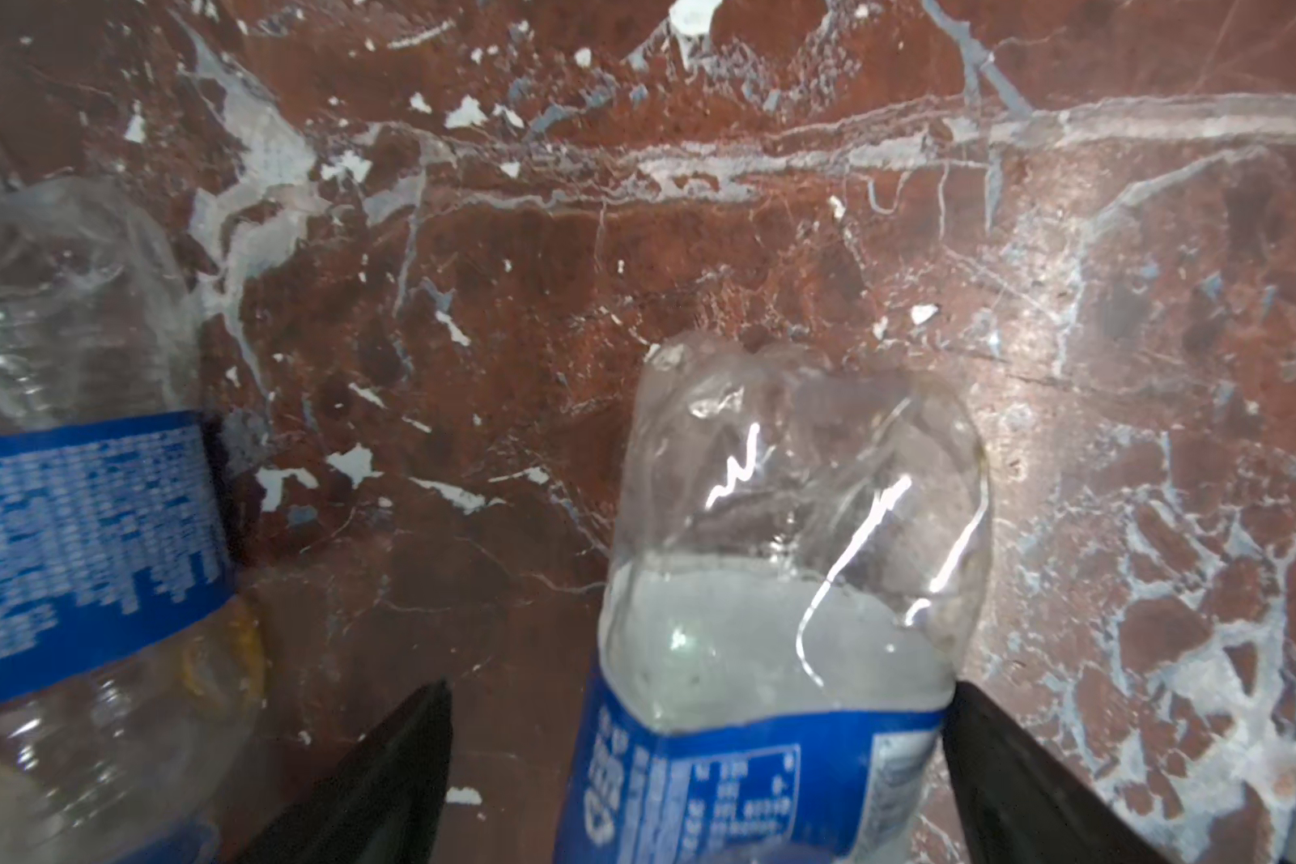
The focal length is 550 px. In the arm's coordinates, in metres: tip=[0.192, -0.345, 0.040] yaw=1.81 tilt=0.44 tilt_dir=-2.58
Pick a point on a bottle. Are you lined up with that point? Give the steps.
Bottle: at (92, 652)
Where the gripper would land: (691, 720)
Error right in the picture ≈ -0.107 m
Error up in the picture ≈ 0.011 m
Picture right, in the arm's axes = (cos(yaw), sin(yaw)) = (cos(1.81), sin(1.81)) = (-0.237, 0.972)
Picture up, in the arm's axes = (-sin(yaw), cos(yaw)) = (-0.972, -0.237)
Move = error right × picture right + error up × picture up = -0.107 × (-0.237, 0.972) + 0.011 × (-0.972, -0.237) = (0.015, -0.107) m
Goal = tip + move = (0.192, -0.345) + (0.015, -0.107) = (0.207, -0.452) m
Length of the move = √(0.015² + (-0.107)²) = 0.108 m
Lined up (within 0.02 m)? 0.108 ≥ 0.02, so no
